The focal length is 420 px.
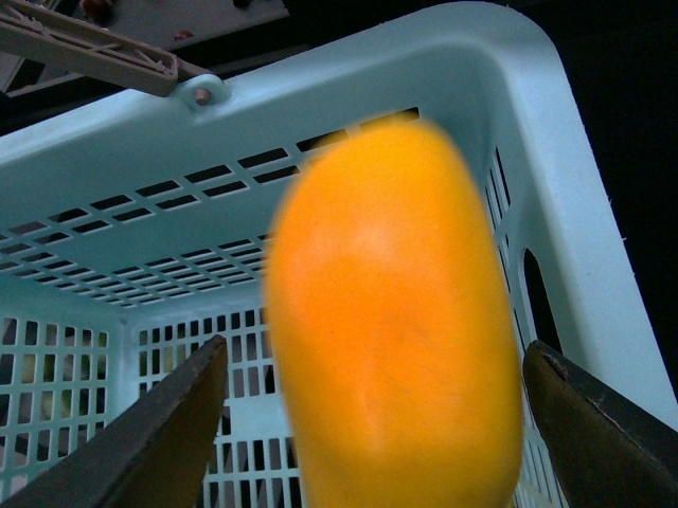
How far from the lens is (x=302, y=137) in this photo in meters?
0.185

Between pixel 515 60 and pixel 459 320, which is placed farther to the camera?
pixel 515 60

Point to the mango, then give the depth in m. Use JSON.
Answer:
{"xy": [392, 339], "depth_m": 0.090}

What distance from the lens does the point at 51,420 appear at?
0.303 metres

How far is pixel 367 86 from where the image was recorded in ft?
0.536

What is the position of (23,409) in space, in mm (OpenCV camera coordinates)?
(-224, 107, 297)

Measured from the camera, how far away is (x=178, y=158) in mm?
191

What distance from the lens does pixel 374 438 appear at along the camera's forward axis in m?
0.084

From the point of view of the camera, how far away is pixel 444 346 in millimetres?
89

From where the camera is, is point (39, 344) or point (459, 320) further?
point (39, 344)

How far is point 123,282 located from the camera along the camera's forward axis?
1.025ft

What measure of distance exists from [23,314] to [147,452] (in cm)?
30.2

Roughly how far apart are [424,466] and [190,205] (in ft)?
0.616

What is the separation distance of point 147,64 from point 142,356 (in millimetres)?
287

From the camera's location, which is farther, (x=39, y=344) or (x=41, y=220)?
(x=39, y=344)

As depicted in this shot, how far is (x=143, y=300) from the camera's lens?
1.162 ft

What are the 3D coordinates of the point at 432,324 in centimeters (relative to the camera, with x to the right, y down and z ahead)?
(2.0, 1.4, 9.1)

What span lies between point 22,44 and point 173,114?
0.166 feet
